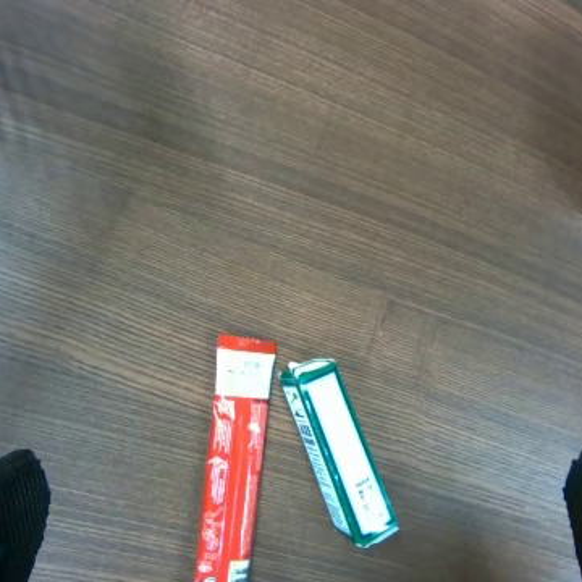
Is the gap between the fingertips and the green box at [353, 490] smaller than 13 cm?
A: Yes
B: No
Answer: B
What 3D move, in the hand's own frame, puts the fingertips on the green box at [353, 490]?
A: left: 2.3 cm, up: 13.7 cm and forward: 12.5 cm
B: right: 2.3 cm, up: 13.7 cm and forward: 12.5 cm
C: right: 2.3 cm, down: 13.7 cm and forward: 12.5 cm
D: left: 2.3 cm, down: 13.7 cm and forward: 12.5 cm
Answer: C
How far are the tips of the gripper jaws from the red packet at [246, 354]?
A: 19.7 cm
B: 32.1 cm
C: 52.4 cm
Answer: A
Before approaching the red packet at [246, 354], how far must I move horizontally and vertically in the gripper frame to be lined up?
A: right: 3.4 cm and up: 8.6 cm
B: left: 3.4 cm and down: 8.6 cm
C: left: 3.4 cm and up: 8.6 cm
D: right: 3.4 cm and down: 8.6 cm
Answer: B
